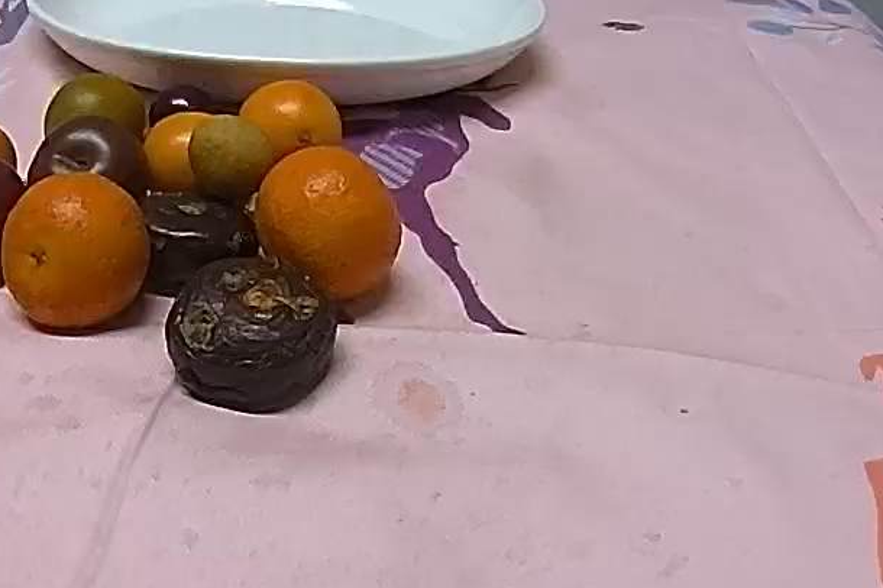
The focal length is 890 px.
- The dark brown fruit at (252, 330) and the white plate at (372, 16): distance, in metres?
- around 0.296 metres
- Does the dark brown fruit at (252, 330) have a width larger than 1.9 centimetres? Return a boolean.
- true
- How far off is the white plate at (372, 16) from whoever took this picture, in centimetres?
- around 44.2 centimetres
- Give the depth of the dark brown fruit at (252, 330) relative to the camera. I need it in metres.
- around 0.219 metres
